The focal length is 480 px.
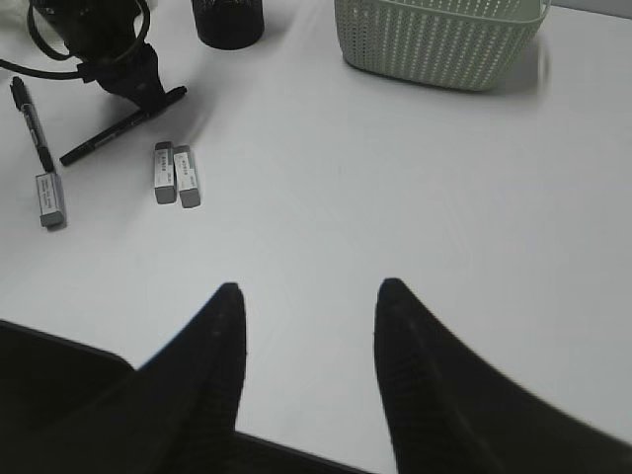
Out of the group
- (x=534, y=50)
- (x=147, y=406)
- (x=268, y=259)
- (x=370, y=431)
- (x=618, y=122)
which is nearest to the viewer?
(x=147, y=406)

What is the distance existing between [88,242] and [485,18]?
0.370 meters

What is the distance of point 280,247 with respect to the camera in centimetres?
37.1

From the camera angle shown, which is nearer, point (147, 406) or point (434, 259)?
point (147, 406)

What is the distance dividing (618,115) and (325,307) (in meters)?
0.347

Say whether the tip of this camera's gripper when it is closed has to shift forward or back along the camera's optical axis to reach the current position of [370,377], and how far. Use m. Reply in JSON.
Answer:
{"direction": "forward", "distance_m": 0.196}

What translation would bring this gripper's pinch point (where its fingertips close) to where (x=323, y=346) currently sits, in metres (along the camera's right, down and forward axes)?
(0.005, 0.061, 0.207)

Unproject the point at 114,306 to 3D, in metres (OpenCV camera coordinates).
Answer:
(-0.143, 0.061, 0.342)

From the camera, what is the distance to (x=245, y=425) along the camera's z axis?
29.9 centimetres

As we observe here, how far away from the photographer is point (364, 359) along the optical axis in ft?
1.060

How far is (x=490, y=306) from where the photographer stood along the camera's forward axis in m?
0.347

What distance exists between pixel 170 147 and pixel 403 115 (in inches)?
8.50

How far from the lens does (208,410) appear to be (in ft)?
0.266

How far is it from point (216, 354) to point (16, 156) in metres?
0.419

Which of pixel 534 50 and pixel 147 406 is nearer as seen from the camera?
pixel 147 406

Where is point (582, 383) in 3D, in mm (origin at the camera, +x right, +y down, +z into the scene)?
(172, 107, 318)

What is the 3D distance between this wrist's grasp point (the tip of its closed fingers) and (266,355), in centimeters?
21.6

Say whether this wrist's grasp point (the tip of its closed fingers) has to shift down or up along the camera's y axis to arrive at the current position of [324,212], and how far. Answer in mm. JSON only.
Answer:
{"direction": "up", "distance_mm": 30}

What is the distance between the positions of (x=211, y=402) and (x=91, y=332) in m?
0.285

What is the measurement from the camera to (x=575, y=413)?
307 mm

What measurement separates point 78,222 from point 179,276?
97 millimetres

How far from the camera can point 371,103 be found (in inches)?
18.50

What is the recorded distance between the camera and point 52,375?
312 millimetres

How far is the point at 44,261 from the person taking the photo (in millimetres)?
361

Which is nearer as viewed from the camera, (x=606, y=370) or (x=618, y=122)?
(x=606, y=370)

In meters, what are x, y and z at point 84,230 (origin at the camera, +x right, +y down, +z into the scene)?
(-0.181, 0.009, 0.377)

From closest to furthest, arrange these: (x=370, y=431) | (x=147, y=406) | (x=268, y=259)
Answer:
1. (x=147, y=406)
2. (x=370, y=431)
3. (x=268, y=259)
